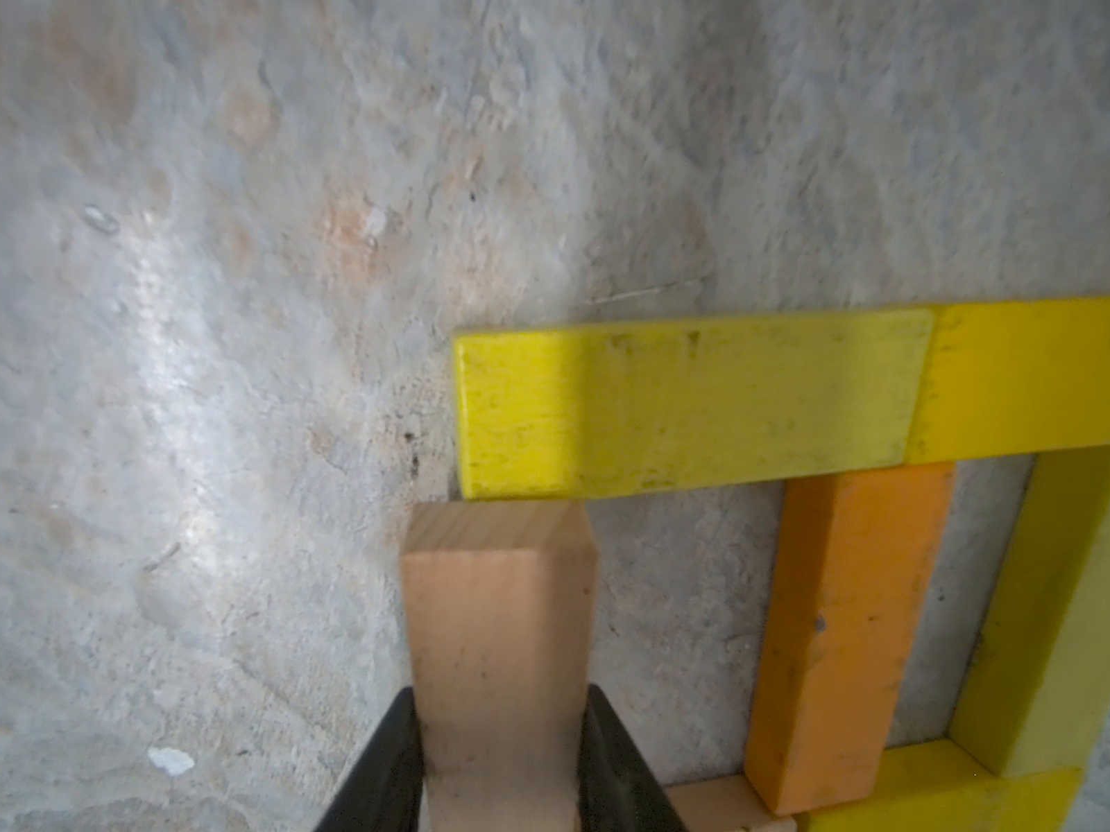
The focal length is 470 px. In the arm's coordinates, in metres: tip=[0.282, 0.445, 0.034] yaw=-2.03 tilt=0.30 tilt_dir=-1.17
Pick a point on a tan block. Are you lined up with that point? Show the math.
Tan block: pixel (495, 619)
Going straight down, the gripper lands at: (494, 707)
Error right in the picture ~ -0.002 m
Error up in the picture ~ 0.027 m
Picture right, in the arm's axes = (cos(yaw), sin(yaw)) = (cos(-2.03), sin(-2.03)) = (-0.443, -0.896)
Picture up, in the arm's axes = (-sin(yaw), cos(yaw)) = (0.896, -0.443)
Move = error right * picture right + error up * picture up = -0.002 * (-0.443, -0.896) + 0.027 * (0.896, -0.443) = (0.025, -0.010) m
Goal = tip + move = (0.282, 0.445) + (0.025, -0.010) = (0.307, 0.435) m
Length of the move = sqrt(0.025**2 + (-0.010)**2) = 0.027 m
Lined up (within 0.02 m)? 0.027 >= 0.02, so no
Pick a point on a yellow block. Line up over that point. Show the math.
Yellow block: pixel (683, 402)
Going straight down, the gripper lands at: (494, 707)
Error right in the picture ~ 0.035 m
Error up in the picture ~ 0.058 m
Picture right, in the arm's axes = (cos(yaw), sin(yaw)) = (cos(-2.03), sin(-2.03)) = (-0.443, -0.896)
Picture up, in the arm's axes = (-sin(yaw), cos(yaw)) = (0.896, -0.443)
Move = error right * picture right + error up * picture up = 0.035 * (-0.443, -0.896) + 0.058 * (0.896, -0.443) = (0.036, -0.057) m
Goal = tip + move = (0.282, 0.445) + (0.036, -0.057) = (0.318, 0.388) m
Length of the move = sqrt(0.036**2 + (-0.057)**2) = 0.067 m
Lined up before moving (within 0.02 m)? 0.067 >= 0.02, so no
